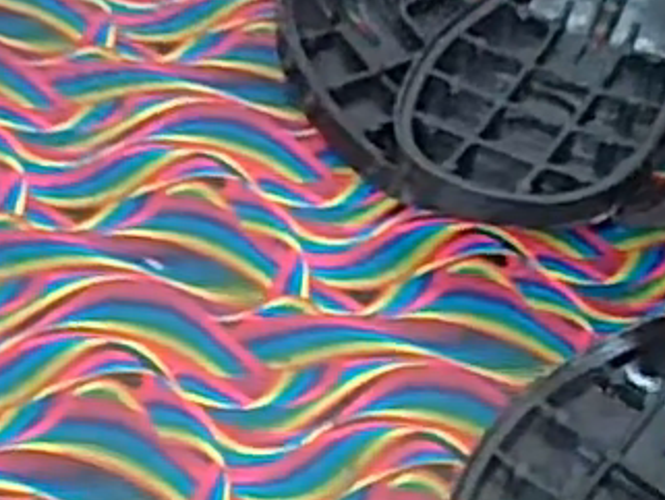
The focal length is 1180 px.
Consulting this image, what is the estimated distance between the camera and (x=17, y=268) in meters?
0.393

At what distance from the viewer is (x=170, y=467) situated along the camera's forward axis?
35.6cm

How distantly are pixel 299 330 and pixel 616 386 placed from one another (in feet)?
0.336

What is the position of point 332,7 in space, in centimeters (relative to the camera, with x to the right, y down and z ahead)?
(0.0, -9.1, 44.4)

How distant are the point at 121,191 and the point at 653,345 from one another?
0.613 ft

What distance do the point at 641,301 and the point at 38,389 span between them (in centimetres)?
20.2

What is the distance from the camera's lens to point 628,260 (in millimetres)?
410

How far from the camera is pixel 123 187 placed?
1.362 ft

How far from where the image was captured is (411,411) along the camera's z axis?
0.370m

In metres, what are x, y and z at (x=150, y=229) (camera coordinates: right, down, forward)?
(-0.062, -0.007, 0.405)

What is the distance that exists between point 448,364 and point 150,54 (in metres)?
0.169

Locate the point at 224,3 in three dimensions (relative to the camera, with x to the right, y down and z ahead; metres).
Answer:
(-0.042, -0.097, 0.466)

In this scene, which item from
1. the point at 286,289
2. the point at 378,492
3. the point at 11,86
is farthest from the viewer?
the point at 11,86

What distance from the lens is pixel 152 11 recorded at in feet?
1.517

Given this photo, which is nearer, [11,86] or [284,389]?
[284,389]

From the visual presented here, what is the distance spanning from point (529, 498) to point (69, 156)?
0.651 feet

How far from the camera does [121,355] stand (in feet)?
1.237

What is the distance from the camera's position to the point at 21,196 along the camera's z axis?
0.409 m

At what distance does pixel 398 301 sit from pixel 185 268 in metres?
0.072

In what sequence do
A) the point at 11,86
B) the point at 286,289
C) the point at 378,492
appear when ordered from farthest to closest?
the point at 11,86
the point at 286,289
the point at 378,492

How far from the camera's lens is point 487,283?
0.400 metres

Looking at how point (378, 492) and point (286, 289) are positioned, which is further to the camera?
point (286, 289)
